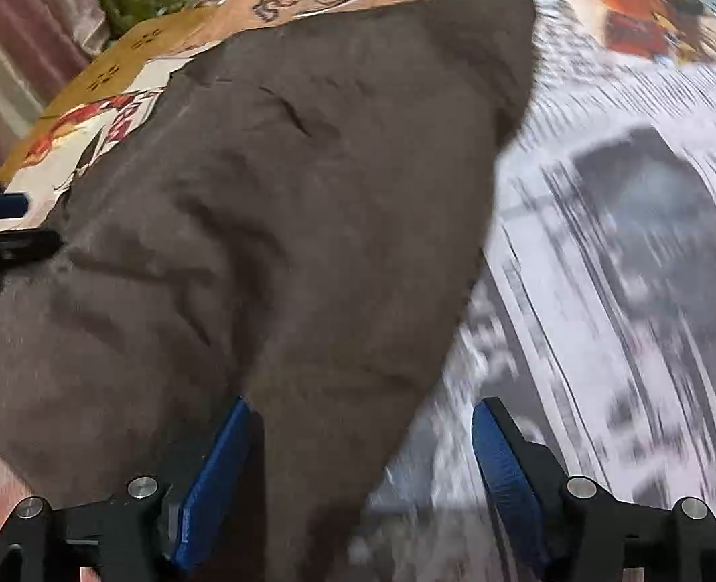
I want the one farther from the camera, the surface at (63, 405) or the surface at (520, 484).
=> surface at (63, 405)
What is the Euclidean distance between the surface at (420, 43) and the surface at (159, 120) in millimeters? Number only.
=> 173
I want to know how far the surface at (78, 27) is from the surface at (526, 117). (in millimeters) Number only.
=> 1926
